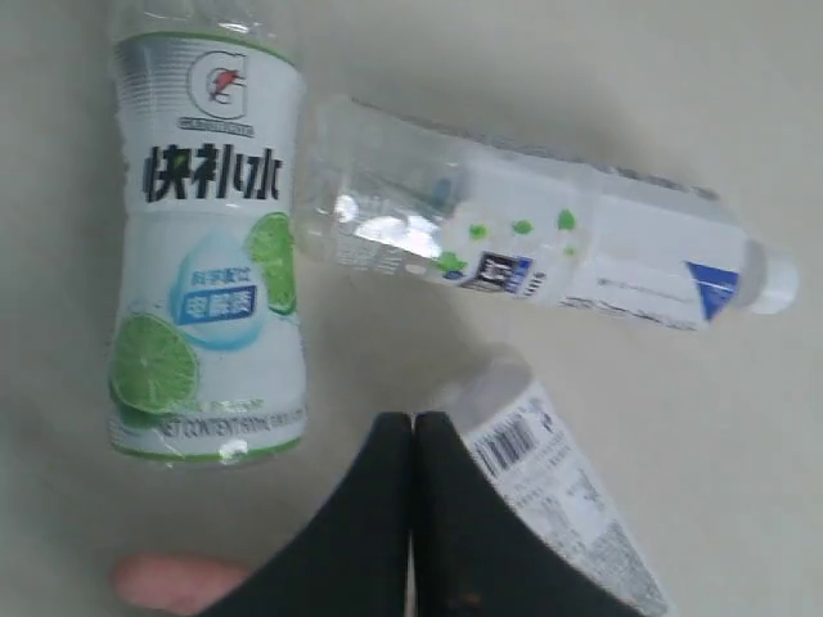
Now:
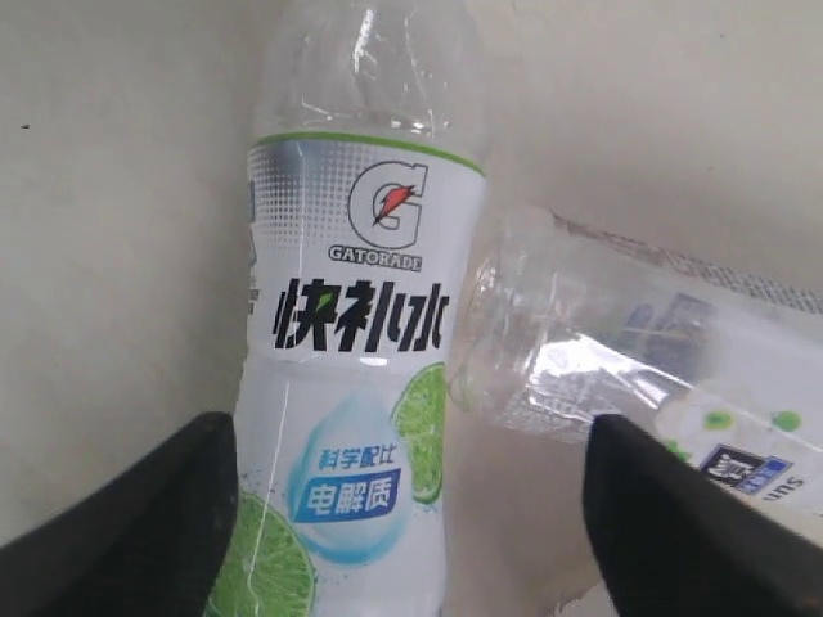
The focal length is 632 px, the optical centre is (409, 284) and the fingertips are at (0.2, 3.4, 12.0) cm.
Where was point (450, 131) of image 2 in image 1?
[261, 30]
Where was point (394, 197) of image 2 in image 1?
[223, 79]
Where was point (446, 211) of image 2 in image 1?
[267, 92]
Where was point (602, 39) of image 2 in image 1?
out of view
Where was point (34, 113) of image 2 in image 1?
out of view
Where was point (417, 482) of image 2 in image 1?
[271, 297]
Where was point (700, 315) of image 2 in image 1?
[458, 160]
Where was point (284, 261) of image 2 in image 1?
[145, 134]
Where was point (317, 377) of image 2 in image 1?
[182, 220]
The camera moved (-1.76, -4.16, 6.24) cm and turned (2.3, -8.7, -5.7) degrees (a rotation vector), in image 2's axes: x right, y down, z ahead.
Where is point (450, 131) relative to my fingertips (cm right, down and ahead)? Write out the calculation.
Same point in image 1: (261, 30)
Lens distortion: small
Without the rotation = (261, 30) rotated by (-2.3, 8.7, 5.7) degrees = (384, 56)
Parallax in y = 56 − 131 = -75 px
Pixels from centre = 56 − 284 = -228 px
Depth = (focal length × move down − pixels from centre × move ahead) ÷ parallax = (632 × (-4.16) − (-228) × 6.24) ÷ (-75) = (-2629.12 − (-1422.72)) ÷ (-75) = -1206.4 ÷ (-75) = 16.1 cm
Right of the camera = (x − centre x) × depth ÷ focal length = (450 − 409) × 16.1 ÷ 632 = 1.0 cm
Down from the camera = (y − centre y) × depth ÷ focal length = (131 − 284) × 16.1 ÷ 632 = -3.9 cm
From the fingertips = (right, down, depth) − fingertips = (1.0, -3.9, 16.1) − (0.2, 3.4, 12.0) = (0.8, -7.3, 4.1) cm
If I closed now, would that point be between the fingertips? no
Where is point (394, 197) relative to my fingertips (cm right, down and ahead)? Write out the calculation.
Same point in image 1: (223, 79)
Lens distortion: small
Without the rotation = (223, 79) rotated by (-2.3, 8.7, 5.7) degrees = (344, 100)
Parallax in y = 100 − 197 = -97 px
Pixels from centre = 100 − 284 = -184 px
Depth = (focal length × move down − pixels from centre × move ahead) ÷ parallax = (632 × (-4.16) − (-184) × 6.24) ÷ (-97) = (-2629.12 − (-1148.16)) ÷ (-97) = -1480.96 ÷ (-97) = 15.3 cm
Right of the camera = (x − centre x) × depth ÷ focal length = (394 − 409) × 15.3 ÷ 632 = -0.4 cm
Down from the camera = (y − centre y) × depth ÷ focal length = (197 − 284) × 15.3 ÷ 632 = -2.1 cm
From the fingertips = (right, down, depth) − fingertips = (-0.4, -2.1, 15.3) − (0.2, 3.4, 12.0) = (-0.6, -5.5, 3.3) cm
If I closed now, would that point be between the fingertips? no
